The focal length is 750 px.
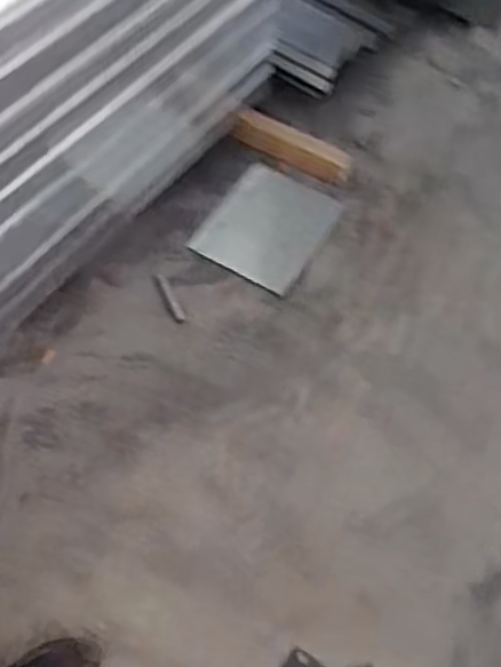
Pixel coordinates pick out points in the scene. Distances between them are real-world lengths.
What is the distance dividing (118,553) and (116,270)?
2.068 ft

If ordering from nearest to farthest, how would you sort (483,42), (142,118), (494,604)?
(494,604)
(142,118)
(483,42)

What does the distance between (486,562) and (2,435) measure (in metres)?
0.940

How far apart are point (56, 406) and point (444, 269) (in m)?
0.866

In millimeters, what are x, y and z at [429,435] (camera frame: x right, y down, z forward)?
(364, 207, 1498)

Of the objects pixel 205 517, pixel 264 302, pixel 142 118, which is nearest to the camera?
pixel 205 517

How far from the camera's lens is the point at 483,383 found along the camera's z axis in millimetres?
1543

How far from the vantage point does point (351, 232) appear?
5.703ft

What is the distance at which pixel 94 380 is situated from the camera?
5.128 feet

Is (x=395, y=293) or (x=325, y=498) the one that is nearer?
(x=325, y=498)

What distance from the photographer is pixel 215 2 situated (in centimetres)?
152.8

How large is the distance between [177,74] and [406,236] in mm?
642

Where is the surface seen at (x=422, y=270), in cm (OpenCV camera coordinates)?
(37.9, -13.7, 165.1)

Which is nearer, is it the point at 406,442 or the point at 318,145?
the point at 406,442

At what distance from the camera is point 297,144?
1853 millimetres

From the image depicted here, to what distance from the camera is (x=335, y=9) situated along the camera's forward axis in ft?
7.055

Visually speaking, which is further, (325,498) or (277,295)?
(277,295)

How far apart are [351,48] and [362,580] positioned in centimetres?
136.8

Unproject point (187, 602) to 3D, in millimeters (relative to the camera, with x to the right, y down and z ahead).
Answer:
(-113, 478, 1312)

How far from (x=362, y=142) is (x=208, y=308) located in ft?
2.101

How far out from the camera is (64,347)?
1.594m

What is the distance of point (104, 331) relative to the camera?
5.302 ft

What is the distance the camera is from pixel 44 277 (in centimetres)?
157.8
